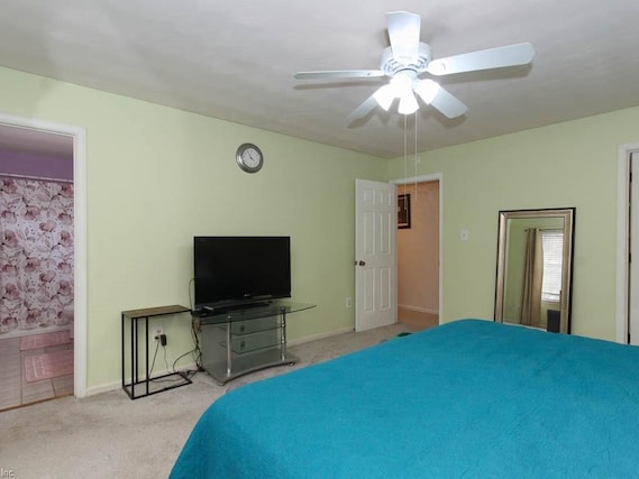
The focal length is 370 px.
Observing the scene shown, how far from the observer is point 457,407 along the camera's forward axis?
1235 mm

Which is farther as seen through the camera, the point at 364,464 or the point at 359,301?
the point at 359,301

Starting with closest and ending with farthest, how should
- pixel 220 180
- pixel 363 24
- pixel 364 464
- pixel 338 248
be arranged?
pixel 364 464 → pixel 363 24 → pixel 220 180 → pixel 338 248

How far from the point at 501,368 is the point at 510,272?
272 centimetres

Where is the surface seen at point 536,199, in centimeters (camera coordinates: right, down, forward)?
(228, -42, 382)

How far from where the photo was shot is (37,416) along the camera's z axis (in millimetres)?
2602

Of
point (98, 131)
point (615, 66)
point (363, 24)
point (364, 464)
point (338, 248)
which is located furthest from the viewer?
point (338, 248)

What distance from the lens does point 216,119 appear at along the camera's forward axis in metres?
3.61

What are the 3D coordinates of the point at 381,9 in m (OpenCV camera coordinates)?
(0.31, -1.15, 1.85)

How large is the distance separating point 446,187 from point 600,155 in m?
1.59

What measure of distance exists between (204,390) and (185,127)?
7.53 ft

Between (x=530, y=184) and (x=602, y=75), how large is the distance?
1441 millimetres

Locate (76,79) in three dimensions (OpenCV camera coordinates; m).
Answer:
(-1.76, -1.17, 2.76)

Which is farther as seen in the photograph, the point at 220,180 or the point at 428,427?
the point at 220,180

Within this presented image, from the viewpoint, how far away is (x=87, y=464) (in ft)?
6.75

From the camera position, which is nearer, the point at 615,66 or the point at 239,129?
the point at 615,66

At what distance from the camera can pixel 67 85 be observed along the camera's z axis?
2.84m

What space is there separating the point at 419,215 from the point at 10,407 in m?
5.27

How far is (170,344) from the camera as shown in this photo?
3.38 meters

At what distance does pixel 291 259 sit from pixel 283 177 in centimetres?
92

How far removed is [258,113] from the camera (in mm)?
3446

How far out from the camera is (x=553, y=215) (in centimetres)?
368

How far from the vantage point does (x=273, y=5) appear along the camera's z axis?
1842mm
